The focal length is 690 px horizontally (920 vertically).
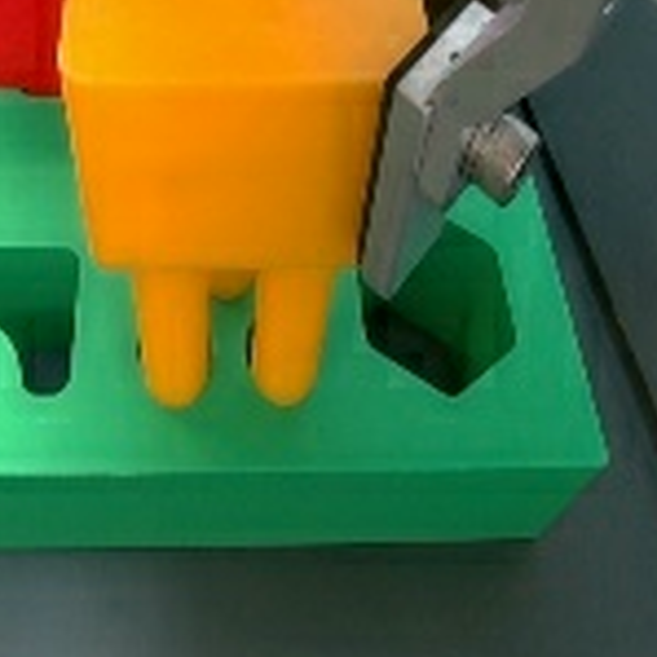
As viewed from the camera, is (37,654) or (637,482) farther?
(637,482)

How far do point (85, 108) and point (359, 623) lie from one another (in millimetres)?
167

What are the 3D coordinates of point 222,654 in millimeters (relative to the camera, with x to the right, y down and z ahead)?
(-33, 76, 219)

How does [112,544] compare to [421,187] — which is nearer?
[421,187]

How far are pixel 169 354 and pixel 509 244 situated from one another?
12.3 centimetres

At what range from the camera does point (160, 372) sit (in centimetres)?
18.2

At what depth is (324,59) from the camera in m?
0.106

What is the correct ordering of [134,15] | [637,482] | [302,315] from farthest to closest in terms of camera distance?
[637,482], [302,315], [134,15]

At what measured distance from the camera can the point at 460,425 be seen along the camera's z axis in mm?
209

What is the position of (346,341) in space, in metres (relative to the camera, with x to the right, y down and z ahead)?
(0.005, 0.003, 0.212)

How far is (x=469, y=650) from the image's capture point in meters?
0.235

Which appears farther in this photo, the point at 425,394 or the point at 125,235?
the point at 425,394

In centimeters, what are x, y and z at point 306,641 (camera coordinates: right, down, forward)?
(-0.8, 7.4, 22.6)

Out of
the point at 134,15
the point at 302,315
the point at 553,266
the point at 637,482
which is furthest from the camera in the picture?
the point at 637,482

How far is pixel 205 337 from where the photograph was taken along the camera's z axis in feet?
0.551

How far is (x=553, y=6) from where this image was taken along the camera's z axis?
3.34 inches

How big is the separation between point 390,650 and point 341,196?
14.4cm

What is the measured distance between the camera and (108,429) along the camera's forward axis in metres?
0.187

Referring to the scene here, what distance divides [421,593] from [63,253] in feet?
0.470

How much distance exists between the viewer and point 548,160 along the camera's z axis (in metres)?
0.327

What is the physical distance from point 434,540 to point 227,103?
0.549ft

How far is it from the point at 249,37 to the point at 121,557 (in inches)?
6.25

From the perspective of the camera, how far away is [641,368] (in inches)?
11.02
